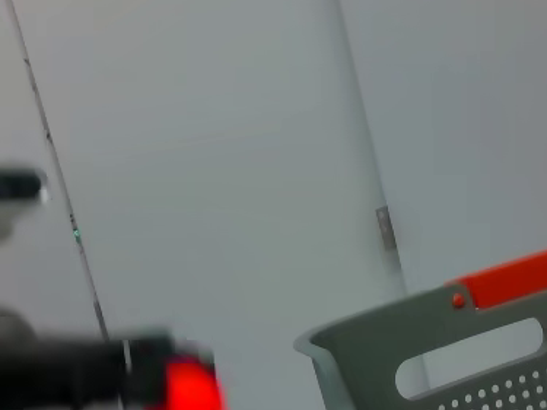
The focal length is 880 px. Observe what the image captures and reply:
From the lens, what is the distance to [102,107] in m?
0.834

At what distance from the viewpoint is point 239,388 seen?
87.0 cm

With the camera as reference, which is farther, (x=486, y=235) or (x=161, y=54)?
(x=161, y=54)

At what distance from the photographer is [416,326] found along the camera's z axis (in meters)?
0.556

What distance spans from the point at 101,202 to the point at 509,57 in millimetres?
392

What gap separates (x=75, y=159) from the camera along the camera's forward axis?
2.725 feet

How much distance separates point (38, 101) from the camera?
823 mm

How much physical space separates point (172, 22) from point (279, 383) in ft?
1.199

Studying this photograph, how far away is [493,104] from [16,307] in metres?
0.462

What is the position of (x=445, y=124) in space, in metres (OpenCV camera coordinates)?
(0.149, -0.069, 0.769)

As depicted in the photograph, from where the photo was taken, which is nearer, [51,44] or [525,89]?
[525,89]

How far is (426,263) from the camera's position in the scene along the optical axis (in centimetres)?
84.7

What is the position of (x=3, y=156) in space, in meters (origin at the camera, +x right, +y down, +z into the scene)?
(-0.246, -0.043, 0.818)

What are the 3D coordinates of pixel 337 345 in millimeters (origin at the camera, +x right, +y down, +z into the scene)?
(39, 85, 531)

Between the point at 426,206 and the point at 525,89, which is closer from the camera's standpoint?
the point at 525,89

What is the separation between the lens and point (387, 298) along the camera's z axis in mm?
894

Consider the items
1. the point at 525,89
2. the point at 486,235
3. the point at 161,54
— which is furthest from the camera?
the point at 161,54

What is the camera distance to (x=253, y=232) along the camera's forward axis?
868 mm

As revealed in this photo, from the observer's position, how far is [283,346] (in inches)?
34.55

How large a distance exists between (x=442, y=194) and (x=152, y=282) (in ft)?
0.941

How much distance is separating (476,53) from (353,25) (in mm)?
174

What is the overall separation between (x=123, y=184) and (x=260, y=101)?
0.155m

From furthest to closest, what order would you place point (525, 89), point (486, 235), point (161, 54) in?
point (161, 54), point (486, 235), point (525, 89)
